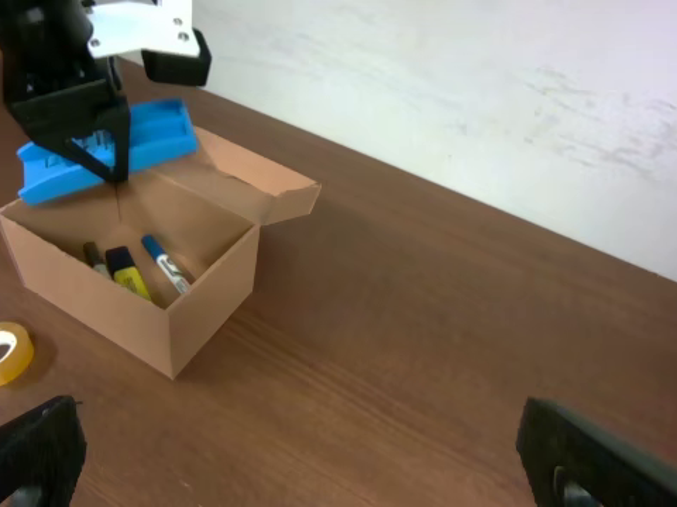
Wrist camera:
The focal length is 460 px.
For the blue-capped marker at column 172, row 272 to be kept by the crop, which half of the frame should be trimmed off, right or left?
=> Right.
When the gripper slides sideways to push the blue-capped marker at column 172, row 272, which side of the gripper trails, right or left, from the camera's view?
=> Right.
